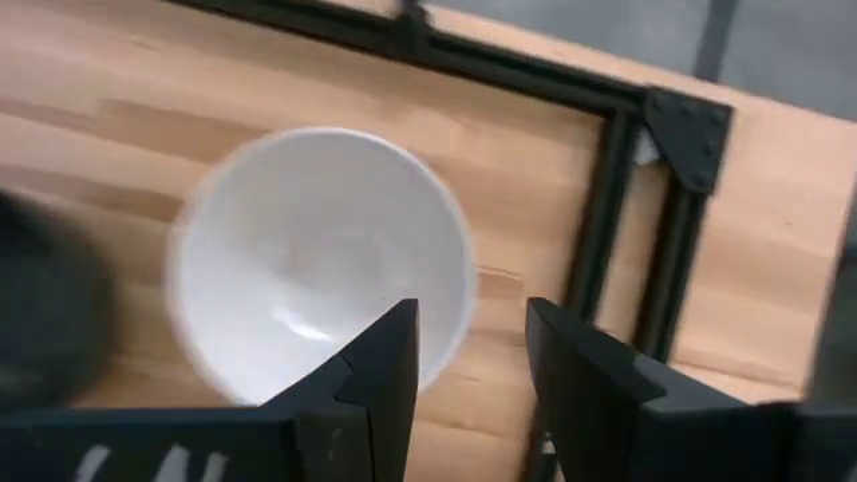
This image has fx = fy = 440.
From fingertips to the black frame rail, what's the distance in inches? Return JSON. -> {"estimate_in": 9.8}
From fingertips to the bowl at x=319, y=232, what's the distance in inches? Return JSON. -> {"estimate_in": 8.2}
